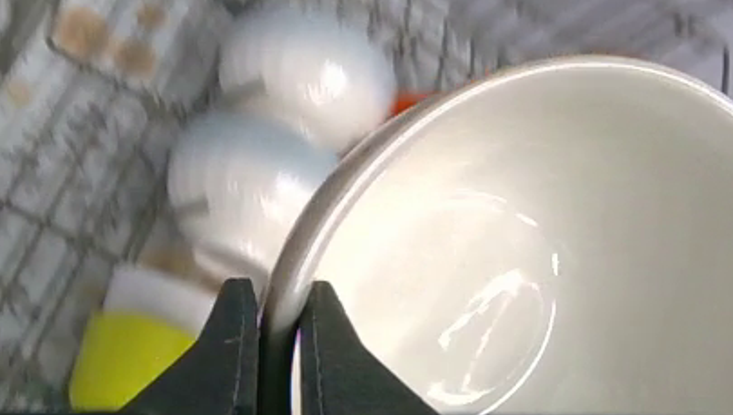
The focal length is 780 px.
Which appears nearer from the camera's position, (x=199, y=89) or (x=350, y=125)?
(x=350, y=125)

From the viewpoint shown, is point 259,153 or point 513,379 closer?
point 513,379

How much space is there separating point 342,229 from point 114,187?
0.390 meters

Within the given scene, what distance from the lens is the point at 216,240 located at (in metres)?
0.429

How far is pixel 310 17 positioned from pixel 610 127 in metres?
0.335

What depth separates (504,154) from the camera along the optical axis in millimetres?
170

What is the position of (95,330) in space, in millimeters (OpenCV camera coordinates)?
(-136, 61, 380)

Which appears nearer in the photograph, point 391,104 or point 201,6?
point 391,104

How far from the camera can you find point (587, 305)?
7.47 inches

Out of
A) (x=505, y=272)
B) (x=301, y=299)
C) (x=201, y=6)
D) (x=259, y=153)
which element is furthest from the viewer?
(x=201, y=6)

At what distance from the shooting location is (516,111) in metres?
0.155

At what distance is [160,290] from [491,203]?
0.830 ft

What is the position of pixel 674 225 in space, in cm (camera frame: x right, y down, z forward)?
(6.6, 0.4, 17.5)

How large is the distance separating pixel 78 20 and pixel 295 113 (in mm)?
192

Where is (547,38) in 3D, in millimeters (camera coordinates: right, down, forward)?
(162, -153, 717)

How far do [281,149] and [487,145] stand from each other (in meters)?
0.266

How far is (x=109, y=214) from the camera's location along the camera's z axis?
19.99 inches

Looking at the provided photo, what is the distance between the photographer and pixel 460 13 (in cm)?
71.7

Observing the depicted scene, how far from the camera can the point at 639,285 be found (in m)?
0.185

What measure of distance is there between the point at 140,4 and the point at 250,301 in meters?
0.491

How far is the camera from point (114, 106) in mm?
532

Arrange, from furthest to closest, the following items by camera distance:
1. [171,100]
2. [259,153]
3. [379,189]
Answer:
1. [171,100]
2. [259,153]
3. [379,189]

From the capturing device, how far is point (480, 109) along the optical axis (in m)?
0.151
